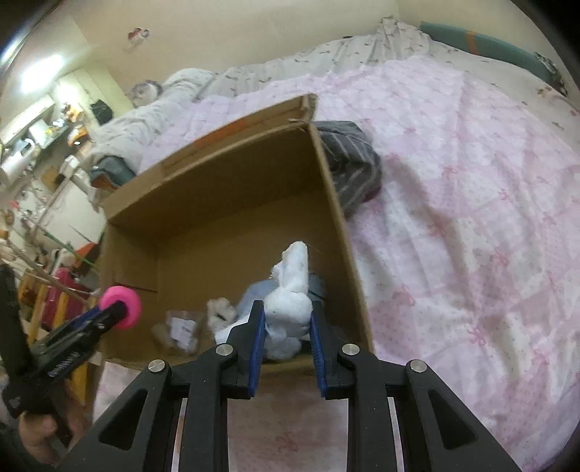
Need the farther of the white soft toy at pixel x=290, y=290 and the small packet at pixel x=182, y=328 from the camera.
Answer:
It's the small packet.
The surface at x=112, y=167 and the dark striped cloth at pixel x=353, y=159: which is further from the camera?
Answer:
The surface at x=112, y=167 is further away.
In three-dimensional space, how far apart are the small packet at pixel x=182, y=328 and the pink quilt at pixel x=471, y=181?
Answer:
Straight line: 423 mm.
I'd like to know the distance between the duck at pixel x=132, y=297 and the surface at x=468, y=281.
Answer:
It comes to 350 mm.
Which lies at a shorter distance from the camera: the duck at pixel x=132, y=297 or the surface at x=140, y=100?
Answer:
The duck at pixel x=132, y=297 sits closer.
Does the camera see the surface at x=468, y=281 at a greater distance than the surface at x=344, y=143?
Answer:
nope
